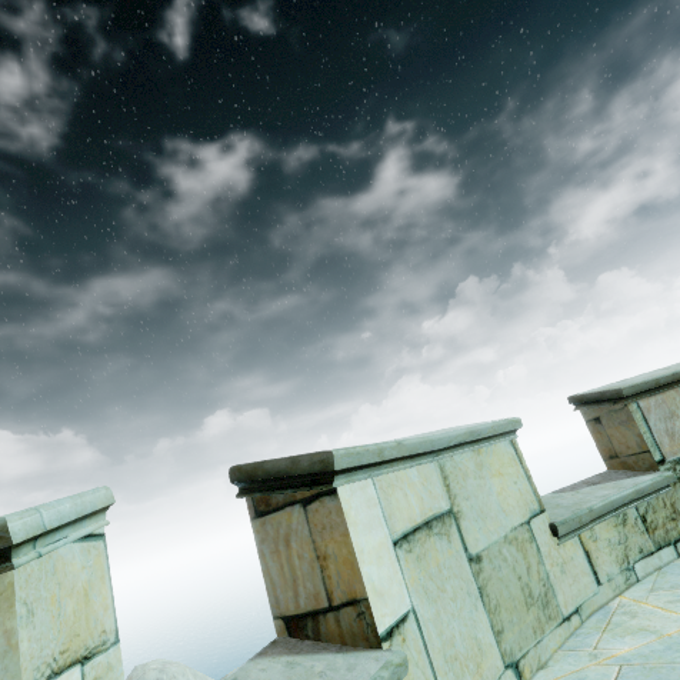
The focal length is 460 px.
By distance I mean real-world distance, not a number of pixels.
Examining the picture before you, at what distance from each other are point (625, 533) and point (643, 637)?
1166 millimetres

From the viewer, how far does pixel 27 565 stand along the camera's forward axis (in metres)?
1.39

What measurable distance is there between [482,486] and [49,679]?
2433 mm

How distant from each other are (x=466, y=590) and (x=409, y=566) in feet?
1.83

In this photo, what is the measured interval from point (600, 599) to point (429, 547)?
1.83 m

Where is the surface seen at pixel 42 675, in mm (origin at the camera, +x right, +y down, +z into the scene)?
(-864, 982, 1312)

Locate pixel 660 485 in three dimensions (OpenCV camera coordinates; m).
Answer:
(2.74, 1.25, 3.79)

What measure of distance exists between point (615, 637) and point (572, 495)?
1.39 metres

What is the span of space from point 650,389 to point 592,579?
193cm

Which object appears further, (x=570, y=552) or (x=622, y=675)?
(x=570, y=552)

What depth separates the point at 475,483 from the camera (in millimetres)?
2933

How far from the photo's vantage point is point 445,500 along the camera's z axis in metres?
2.67

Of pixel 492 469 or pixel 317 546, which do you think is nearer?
pixel 317 546

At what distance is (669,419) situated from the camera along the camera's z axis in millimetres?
4141

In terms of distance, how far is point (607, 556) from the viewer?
337 cm

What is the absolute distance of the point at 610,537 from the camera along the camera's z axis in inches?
137

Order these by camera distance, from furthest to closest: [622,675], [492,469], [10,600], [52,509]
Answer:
[492,469], [622,675], [52,509], [10,600]

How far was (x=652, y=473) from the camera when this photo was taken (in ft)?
13.0

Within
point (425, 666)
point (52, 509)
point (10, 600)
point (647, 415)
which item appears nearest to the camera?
point (10, 600)

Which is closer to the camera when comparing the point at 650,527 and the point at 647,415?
the point at 650,527

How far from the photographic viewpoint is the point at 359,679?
1530mm

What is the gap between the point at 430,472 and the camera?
8.81 ft

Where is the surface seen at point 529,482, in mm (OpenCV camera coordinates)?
(1416, 1074, 3333)
